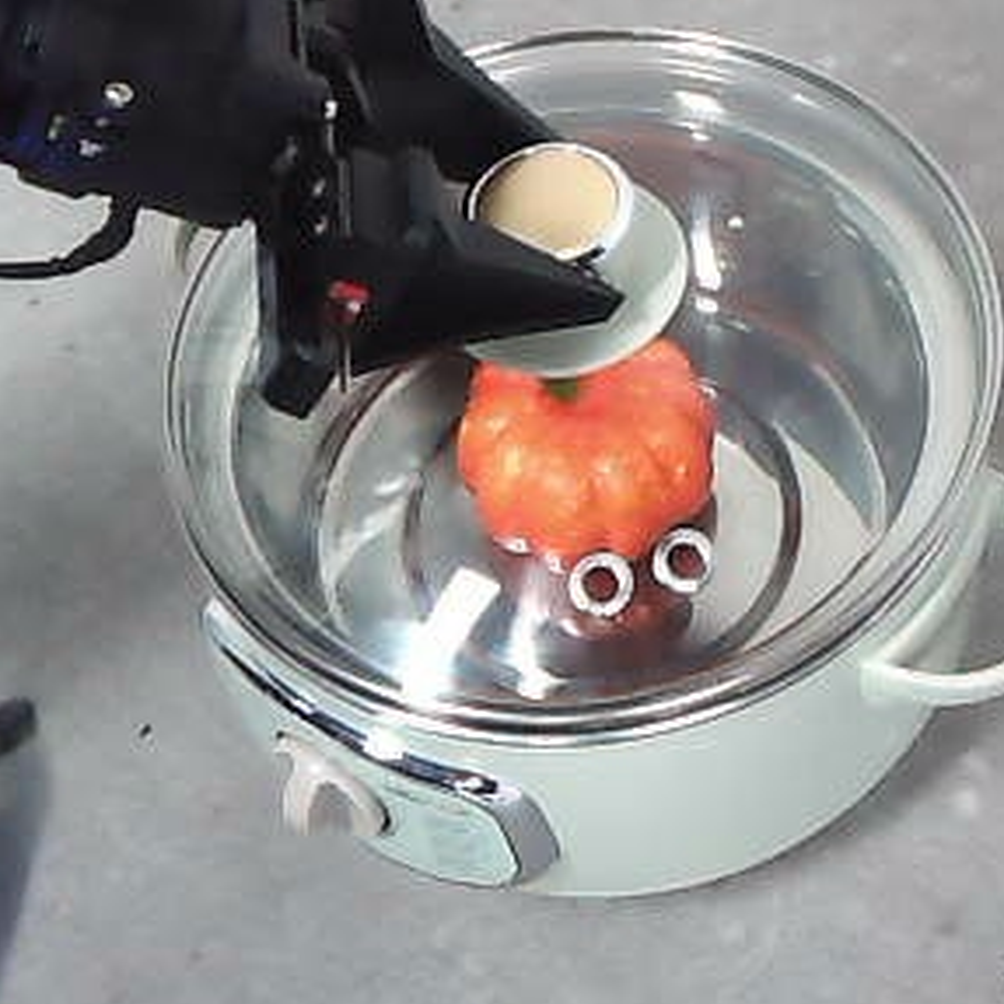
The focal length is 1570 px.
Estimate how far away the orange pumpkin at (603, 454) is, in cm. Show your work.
Physical size: about 7.9 cm
Endpoints: (464, 474), (713, 439)
Size in the image = sqrt((713 - 464)^2 + (474 - 439)^2) = 251 px
Depth = focal length * physical size / size in the image = 1570 * 7.9 / 251 = 49.4 cm
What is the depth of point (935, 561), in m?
0.418
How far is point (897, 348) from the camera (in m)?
0.485
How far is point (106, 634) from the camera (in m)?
0.577
